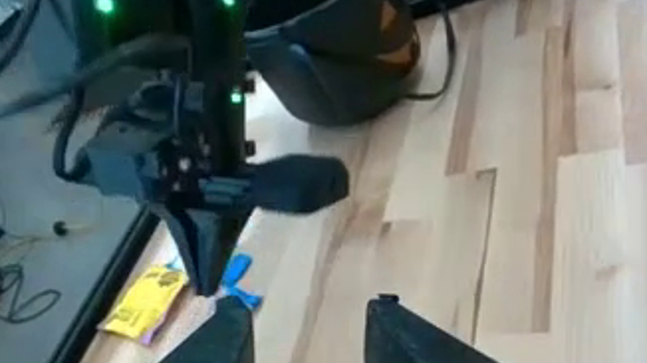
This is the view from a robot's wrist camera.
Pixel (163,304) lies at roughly 56.1 cm from the camera.
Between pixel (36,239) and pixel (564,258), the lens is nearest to pixel (564,258).
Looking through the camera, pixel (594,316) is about 38.6 cm away.
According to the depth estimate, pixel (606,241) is 42.2 cm from the camera.
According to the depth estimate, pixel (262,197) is 37.4 cm from the camera.
